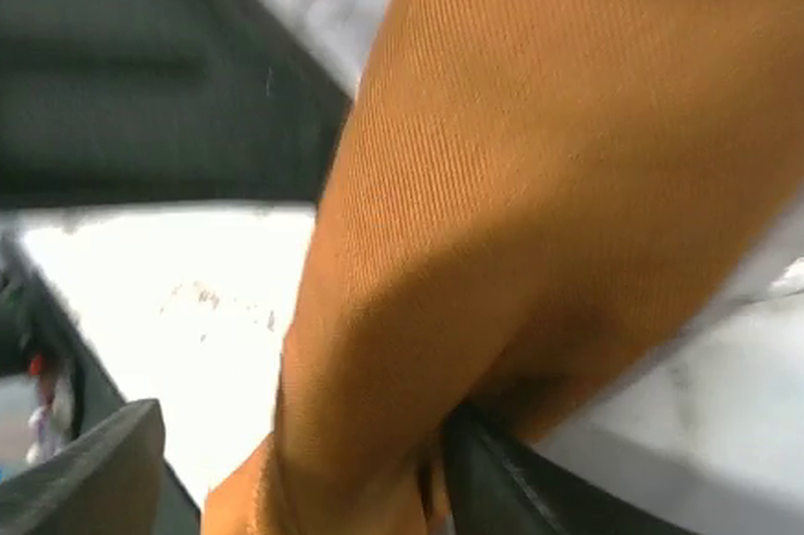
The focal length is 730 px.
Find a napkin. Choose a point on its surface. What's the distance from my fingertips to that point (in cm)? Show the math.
Where the fingertips would meet: pixel (301, 415), depth: about 14.9 cm
Napkin: pixel (565, 188), depth: about 9.0 cm
Forward = object depth - fingertip depth = 9.0 - 14.9 = -5.9 cm
Right of the fingertips: about 3.6 cm
Down from the fingertips: about -3.6 cm
Distance = sqrt(forward^2 + right^2 + down^2) = sqrt((-5.9)^2 + 3.6^2 + (-3.6)^2) = 7.8 cm
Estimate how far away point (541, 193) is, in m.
0.091
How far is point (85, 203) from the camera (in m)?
0.120
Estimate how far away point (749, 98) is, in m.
0.083
